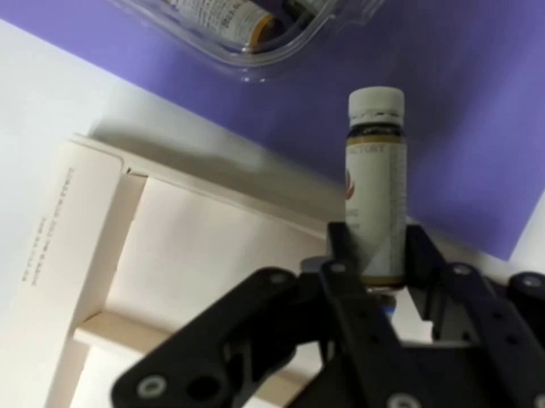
Which one is more distant from the lens: the surface at (261, 141) or the surface at (235, 319)?
=> surface at (261, 141)
Which one is more distant from the lens: the surface at (77, 96) or the surface at (462, 18)?
=> surface at (77, 96)
how far away is the surface at (308, 75) from the camera in this shot
Answer in centimeters. Number only.
=> 22.6
Find the real distance, not the image one, between the surface at (462, 18) and the surface at (235, 319). Answer in centimeters. Number only.
=> 20.0
Measure how far the surface at (437, 239) and the surface at (308, 75) are from each other. Answer in centimeters. Number only.
=> 11.2
For the log: distance between the surface at (261, 141) and the surface at (77, 96) in centimeters? Number only.
=> 11.0
Report the depth value at the surface at (192, 43). Answer in centimeters. Number only.
=> 23.4
